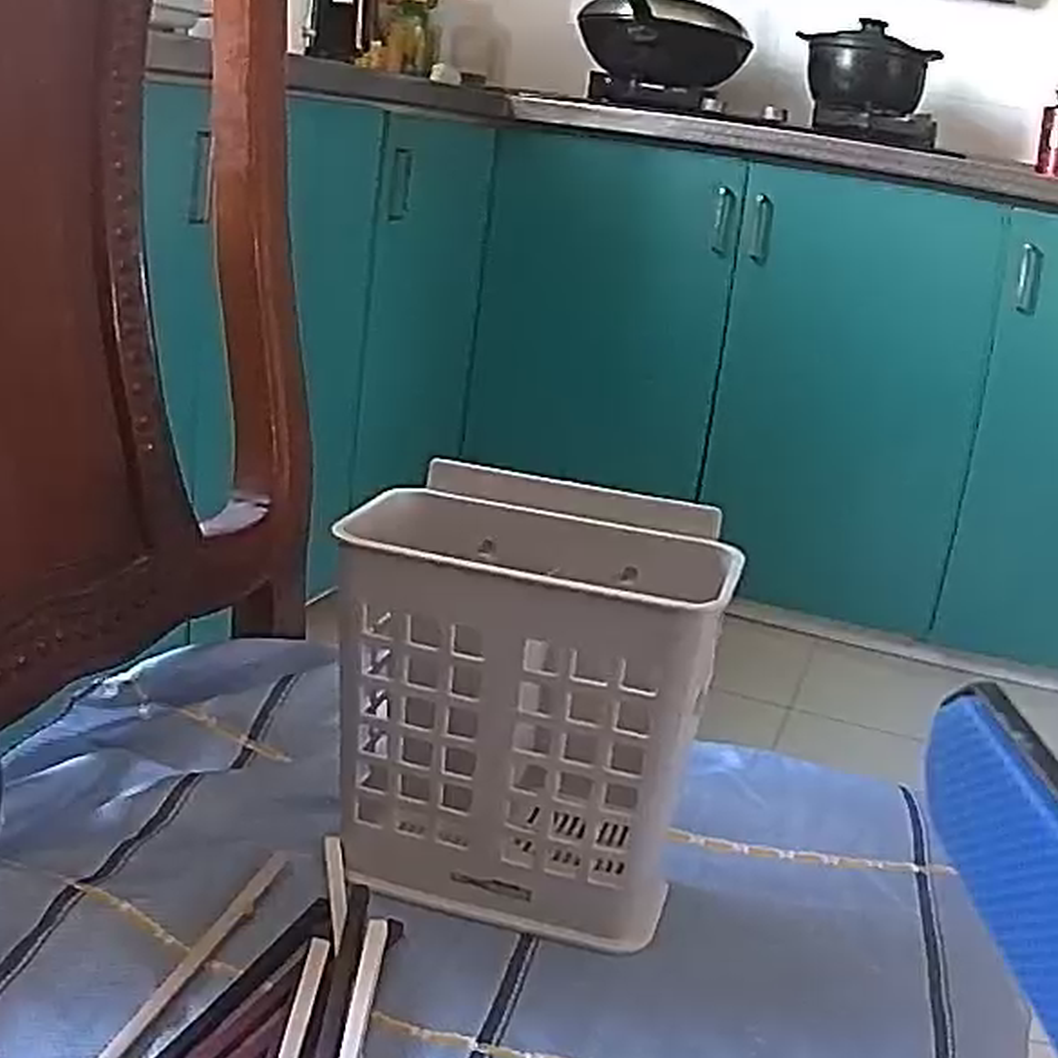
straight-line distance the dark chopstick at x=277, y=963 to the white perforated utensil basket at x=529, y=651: 153 millimetres
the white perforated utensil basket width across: 135 millimetres
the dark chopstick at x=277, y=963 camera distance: 372 millimetres
